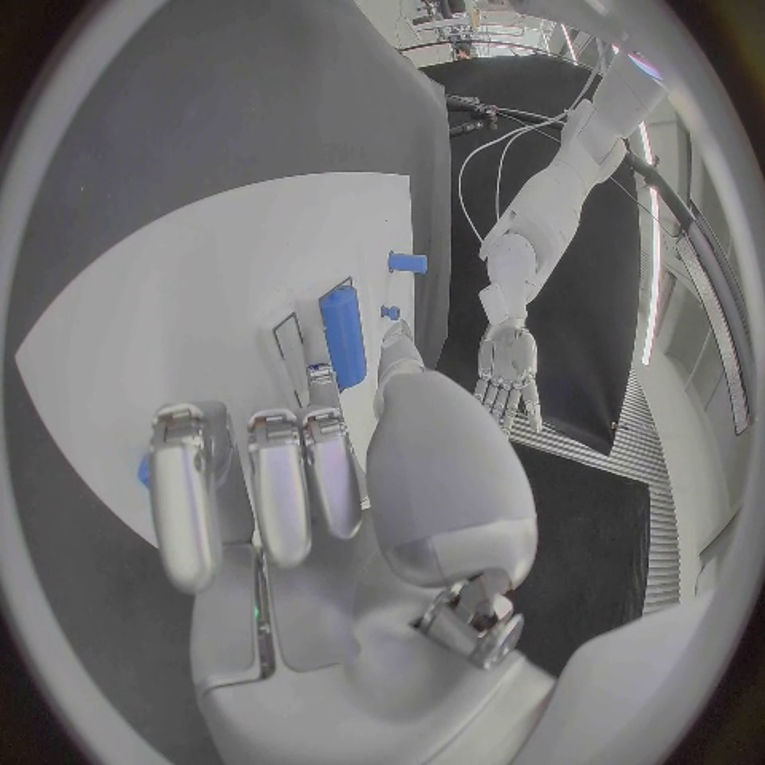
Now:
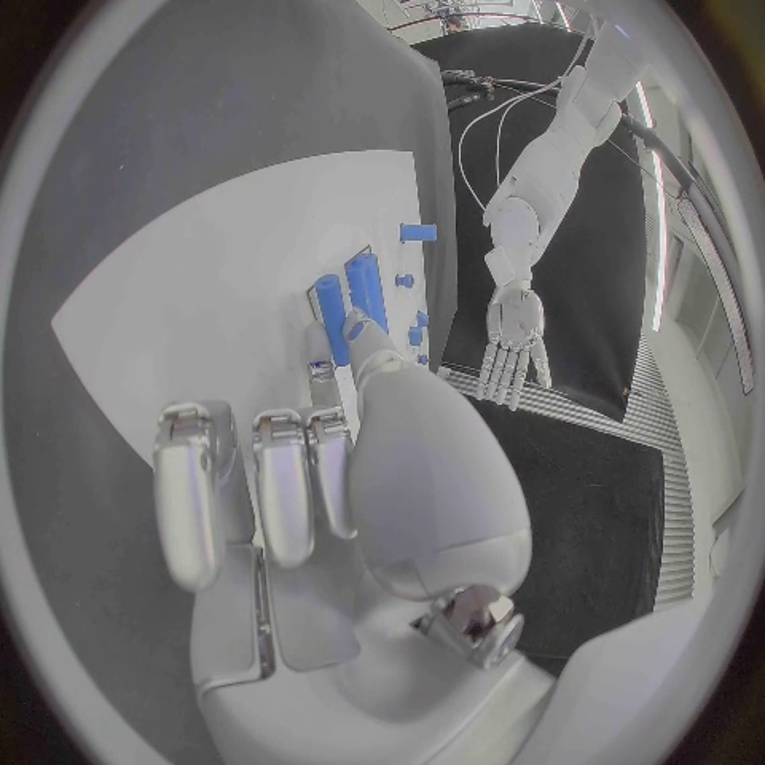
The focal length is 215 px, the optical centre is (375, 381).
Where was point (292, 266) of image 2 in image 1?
[261, 298]
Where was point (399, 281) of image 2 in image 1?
[384, 312]
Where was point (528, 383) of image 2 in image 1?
[517, 420]
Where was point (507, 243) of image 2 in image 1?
[503, 280]
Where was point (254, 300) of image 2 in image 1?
[215, 335]
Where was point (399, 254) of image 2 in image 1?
[386, 284]
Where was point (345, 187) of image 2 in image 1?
[329, 211]
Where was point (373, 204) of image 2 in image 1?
[361, 231]
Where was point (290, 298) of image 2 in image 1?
[258, 333]
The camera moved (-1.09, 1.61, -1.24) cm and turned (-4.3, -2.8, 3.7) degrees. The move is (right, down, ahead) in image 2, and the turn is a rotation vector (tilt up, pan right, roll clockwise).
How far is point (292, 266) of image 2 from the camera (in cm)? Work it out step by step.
Same point in image 1: (261, 298)
Lens distortion: too large to triangulate
Estimated depth ≈ 12.8 cm
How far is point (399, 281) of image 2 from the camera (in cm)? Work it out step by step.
Same point in image 1: (384, 312)
Lens distortion: too large to triangulate
Estimated depth ≈ 25.1 cm
